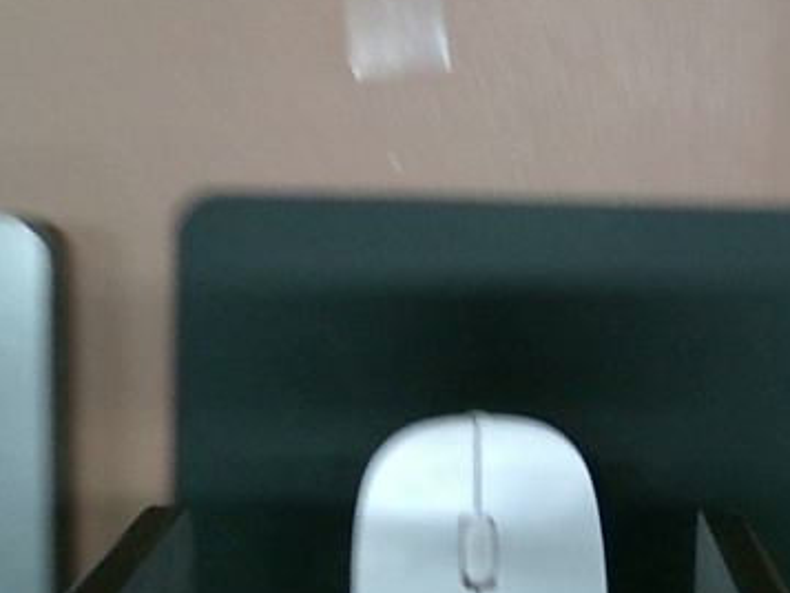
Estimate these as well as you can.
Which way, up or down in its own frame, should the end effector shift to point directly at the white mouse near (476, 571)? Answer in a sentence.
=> In gripper coordinates, pointing straight at the white mouse near (476, 571) requires the gripper to move down.
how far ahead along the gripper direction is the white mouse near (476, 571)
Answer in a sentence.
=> Counting only the direction the gripper points, the white mouse near (476, 571) is ahead of the jaw tips by 2.3 centimeters.
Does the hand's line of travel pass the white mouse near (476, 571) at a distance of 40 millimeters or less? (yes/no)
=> yes
